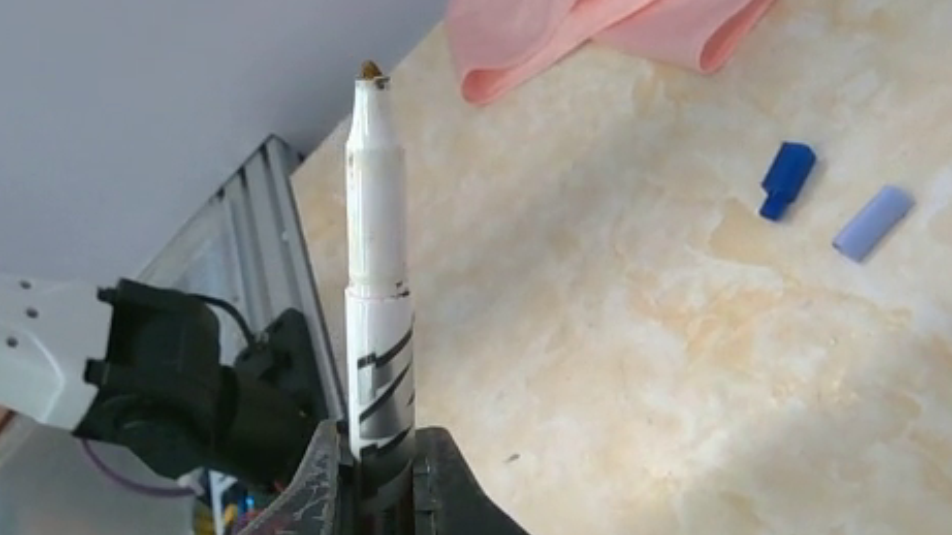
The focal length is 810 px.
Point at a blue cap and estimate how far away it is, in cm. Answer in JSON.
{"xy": [794, 162], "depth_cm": 34.6}
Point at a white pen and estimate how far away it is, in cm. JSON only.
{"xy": [381, 317], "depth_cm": 11.5}
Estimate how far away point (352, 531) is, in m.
0.094
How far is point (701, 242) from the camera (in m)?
0.377
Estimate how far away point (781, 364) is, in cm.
32.9
